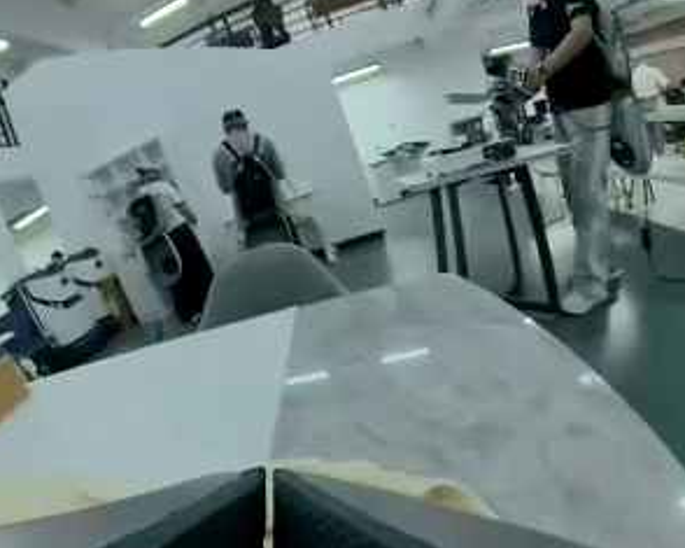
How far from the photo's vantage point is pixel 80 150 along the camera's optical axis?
11.110 feet

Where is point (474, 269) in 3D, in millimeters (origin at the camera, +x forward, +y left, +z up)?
(2498, -936, 39)

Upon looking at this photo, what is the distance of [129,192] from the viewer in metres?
3.512

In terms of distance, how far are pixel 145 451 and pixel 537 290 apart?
205.3 cm

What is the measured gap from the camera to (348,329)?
43.4cm

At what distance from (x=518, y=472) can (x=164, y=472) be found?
0.929ft

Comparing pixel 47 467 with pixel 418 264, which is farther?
pixel 418 264

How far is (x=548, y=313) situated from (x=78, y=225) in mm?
4770

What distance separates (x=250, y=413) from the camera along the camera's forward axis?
321 mm

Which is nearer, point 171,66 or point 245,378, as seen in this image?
point 245,378

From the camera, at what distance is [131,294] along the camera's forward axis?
348.3cm

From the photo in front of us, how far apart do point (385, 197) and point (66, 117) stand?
194.73 inches

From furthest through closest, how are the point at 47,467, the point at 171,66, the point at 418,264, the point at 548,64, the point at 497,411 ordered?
1. the point at 171,66
2. the point at 418,264
3. the point at 548,64
4. the point at 47,467
5. the point at 497,411

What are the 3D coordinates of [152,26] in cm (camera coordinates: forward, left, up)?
(634.0, 399.0, 570.6)

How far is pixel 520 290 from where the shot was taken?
1952 mm

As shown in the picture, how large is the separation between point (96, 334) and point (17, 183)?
2.506m

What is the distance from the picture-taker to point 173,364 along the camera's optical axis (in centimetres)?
47.7

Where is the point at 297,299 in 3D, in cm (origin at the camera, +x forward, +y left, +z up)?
(78.6, 10.1, -5.7)

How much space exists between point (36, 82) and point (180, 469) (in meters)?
5.347

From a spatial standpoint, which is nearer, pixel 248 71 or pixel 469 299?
pixel 469 299

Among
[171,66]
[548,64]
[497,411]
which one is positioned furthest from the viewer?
[171,66]

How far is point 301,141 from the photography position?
3.646 metres

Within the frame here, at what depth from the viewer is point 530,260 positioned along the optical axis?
2.356 m
